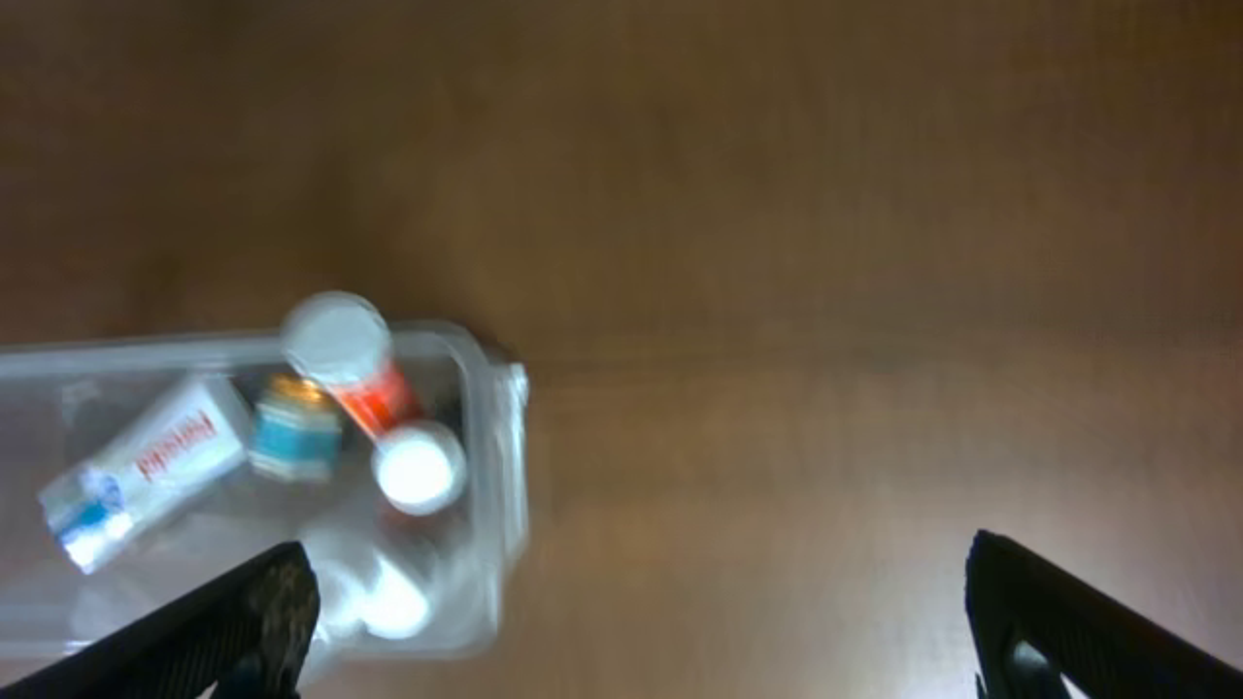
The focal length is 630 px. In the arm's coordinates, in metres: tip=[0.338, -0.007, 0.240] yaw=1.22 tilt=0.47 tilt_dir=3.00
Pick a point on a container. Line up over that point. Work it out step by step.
Container: pixel (80, 389)
Where the gripper would land: (665, 427)
Offset right in the picture ~ -0.358 m
Offset up in the picture ~ 0.017 m
Picture right, in the arm's axes = (cos(yaw), sin(yaw)) = (cos(1.22), sin(1.22)) = (0.344, 0.939)
Picture up, in the arm's axes = (-sin(yaw), cos(yaw)) = (-0.939, 0.344)
Move = offset right * picture right + offset up * picture up = -0.358 * (0.344, 0.939) + 0.017 * (-0.939, 0.344) = (-0.139, -0.330) m
New position = tip + move = (0.338, -0.007) + (-0.139, -0.330) = (0.199, -0.337) m
Length of the move = sqrt((-0.139)**2 + (-0.330)**2) = 0.358 m
Already lined up (within 0.02 m)? 0.358 >= 0.02, so no
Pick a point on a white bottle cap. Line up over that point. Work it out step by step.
White bottle cap: pixel (420, 457)
Where the gripper would land: (665, 427)
Offset right in the picture ~ -0.089 m
Offset up in the picture ~ -0.002 m
Picture right, in the arm's axes = (cos(yaw), sin(yaw)) = (cos(1.22), sin(1.22)) = (0.344, 0.939)
Picture up, in the arm's axes = (-sin(yaw), cos(yaw)) = (-0.939, 0.344)
Move = offset right * picture right + offset up * picture up = -0.089 * (0.344, 0.939) + (-0.002) * (-0.939, 0.344) = (-0.029, -0.084) m
New position = tip + move = (0.338, -0.007) + (-0.029, -0.084) = (0.309, -0.091) m
Length of the move = sqrt((-0.029)**2 + (-0.084)**2) = 0.089 m
Already lined up (within 0.02 m)? 0.089 >= 0.02, so no
